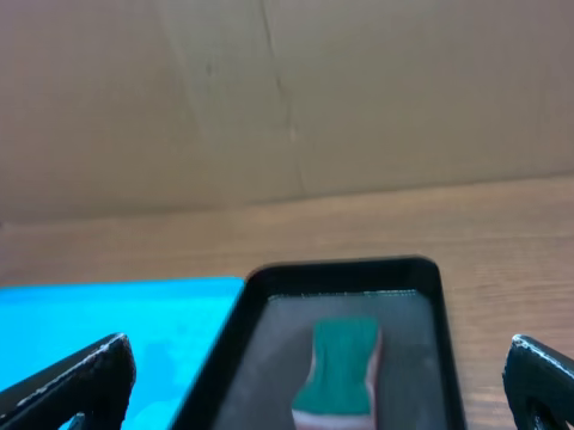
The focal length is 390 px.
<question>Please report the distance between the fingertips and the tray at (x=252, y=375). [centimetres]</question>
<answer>Approx. 26.1 centimeters</answer>
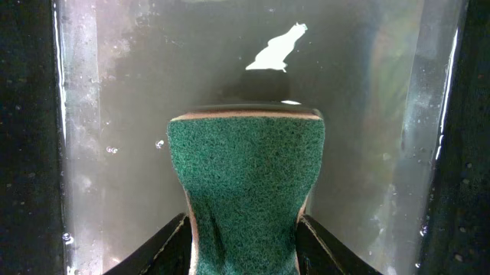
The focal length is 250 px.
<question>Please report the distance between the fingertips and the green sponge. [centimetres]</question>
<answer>Approx. 3.2 centimeters</answer>
